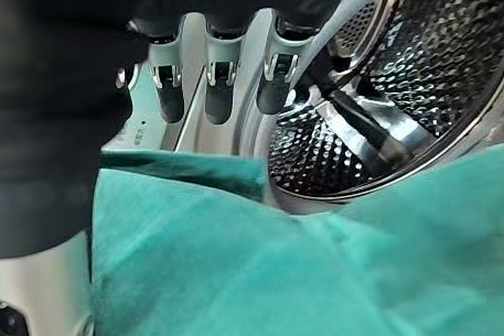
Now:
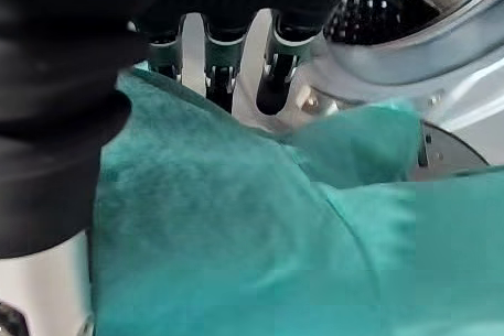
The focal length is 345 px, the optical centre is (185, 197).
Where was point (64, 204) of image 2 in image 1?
on the gripper
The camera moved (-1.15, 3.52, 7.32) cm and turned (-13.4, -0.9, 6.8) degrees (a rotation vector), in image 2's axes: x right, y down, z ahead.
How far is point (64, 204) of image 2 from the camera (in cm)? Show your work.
Match in image 1: it moves with the camera, so can't triangulate
Depth ≈ 6.4 cm
